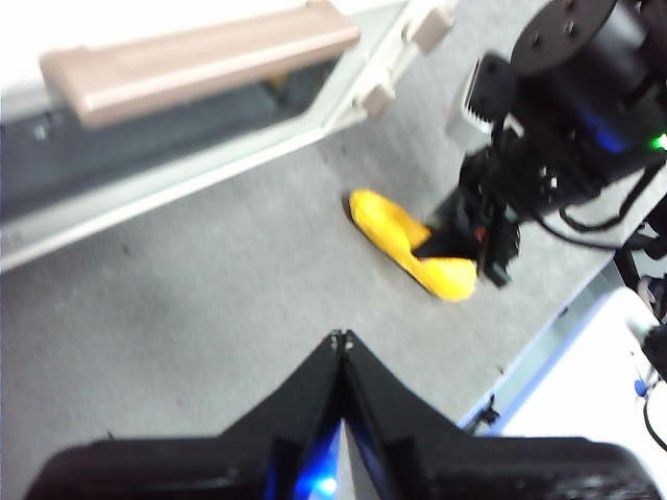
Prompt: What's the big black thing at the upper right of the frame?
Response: a black robot arm with a gripper

Prompt: Camera-to-point (606, 173) range (centimetres)? Format: JSON
Response: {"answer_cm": 27.2}

Prompt: Which one is farther, camera-wise: the point at (406, 245) or point (489, 92)? Format: JSON
Response: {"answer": "point at (406, 245)"}

Prompt: Determine the distance from point (606, 173) to the point at (406, 245). Measure in centimetres. Format: JSON
Response: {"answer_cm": 16.5}

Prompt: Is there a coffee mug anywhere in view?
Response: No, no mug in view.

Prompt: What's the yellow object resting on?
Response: The yellow object is on the grey surface.

